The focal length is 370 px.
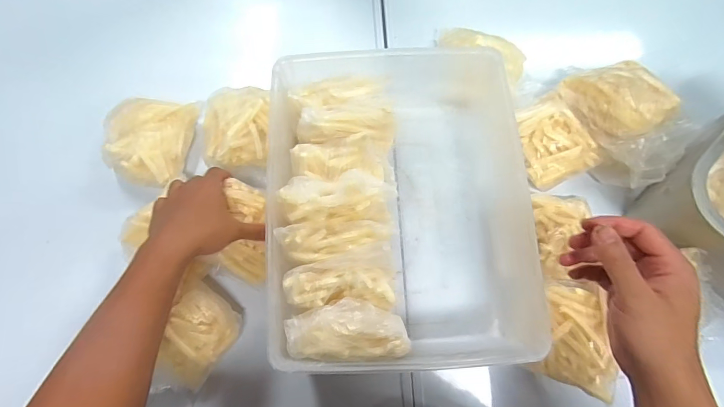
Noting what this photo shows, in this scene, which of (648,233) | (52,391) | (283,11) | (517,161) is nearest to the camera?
(52,391)

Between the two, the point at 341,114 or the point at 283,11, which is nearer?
the point at 341,114

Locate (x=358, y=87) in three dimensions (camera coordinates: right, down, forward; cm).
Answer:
(-0.5, -14.6, 46.3)

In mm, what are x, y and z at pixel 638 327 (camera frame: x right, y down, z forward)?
(205, 92, 282)

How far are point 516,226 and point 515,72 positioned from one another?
0.26 metres

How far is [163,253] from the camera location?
0.34 meters

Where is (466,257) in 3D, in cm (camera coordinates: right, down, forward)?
(14.2, 7.3, 50.7)

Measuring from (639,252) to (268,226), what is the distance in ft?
1.13

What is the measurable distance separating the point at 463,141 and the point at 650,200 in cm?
24.3

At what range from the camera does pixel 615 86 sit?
0.49 m

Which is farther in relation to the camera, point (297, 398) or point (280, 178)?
point (297, 398)

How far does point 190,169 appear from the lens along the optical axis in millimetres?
531

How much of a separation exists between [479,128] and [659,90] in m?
0.22

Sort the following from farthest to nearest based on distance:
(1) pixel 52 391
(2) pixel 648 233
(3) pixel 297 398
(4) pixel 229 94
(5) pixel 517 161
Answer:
(4) pixel 229 94 > (3) pixel 297 398 > (5) pixel 517 161 > (2) pixel 648 233 > (1) pixel 52 391

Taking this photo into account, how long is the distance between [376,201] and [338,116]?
0.11 m

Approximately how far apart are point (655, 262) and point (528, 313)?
5.43 inches

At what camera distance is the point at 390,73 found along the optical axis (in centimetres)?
53.0

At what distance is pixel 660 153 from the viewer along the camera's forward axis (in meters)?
0.46

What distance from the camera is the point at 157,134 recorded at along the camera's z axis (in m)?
0.50

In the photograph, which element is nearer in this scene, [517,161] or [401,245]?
[517,161]

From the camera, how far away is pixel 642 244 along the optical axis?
1.030 ft

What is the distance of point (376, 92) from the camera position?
46.3cm

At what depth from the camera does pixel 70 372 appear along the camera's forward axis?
10.93 inches
